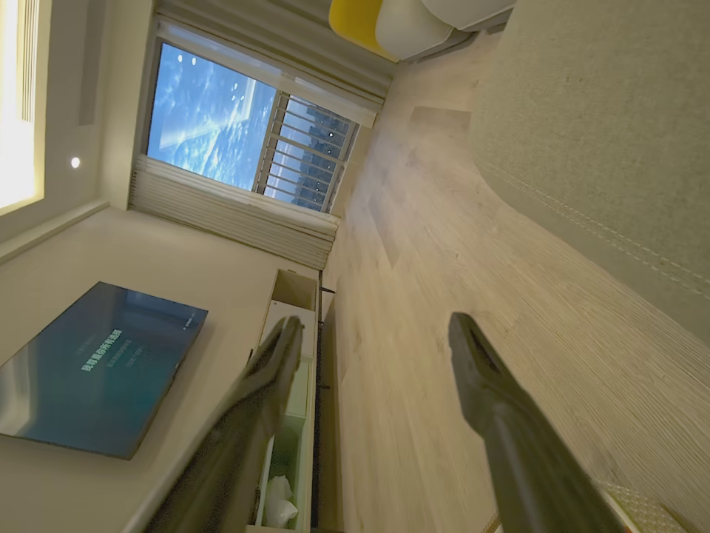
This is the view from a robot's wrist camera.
Prompt: Of the wall-mounted television at (84,366) and the spot at (364,214), which is a longer way from the camera?
Response: The spot at (364,214).

Prompt: how far away is the spot at (279,275) from the camera in this shot
Response: Somewhere near 9.3 ft.

Prompt: What is the distance between the camera and the spot at (178,317)?
Response: It's 7.9 ft away.

